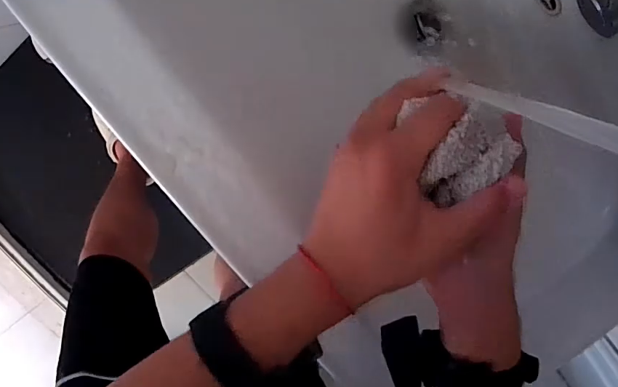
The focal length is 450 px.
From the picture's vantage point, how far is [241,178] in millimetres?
318

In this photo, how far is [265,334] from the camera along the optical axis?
23.6cm

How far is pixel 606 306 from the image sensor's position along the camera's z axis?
17.88 inches

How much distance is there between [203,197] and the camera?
31.2 centimetres

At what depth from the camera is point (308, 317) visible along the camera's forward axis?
239 millimetres

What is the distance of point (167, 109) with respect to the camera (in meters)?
0.286

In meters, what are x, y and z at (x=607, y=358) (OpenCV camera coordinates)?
(0.740, 0.364, 0.851)

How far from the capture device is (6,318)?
1.210m

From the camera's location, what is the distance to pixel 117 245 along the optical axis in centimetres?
71.4

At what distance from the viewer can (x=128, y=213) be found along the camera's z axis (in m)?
0.820

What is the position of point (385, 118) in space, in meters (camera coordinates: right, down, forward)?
(0.043, -0.042, 0.247)
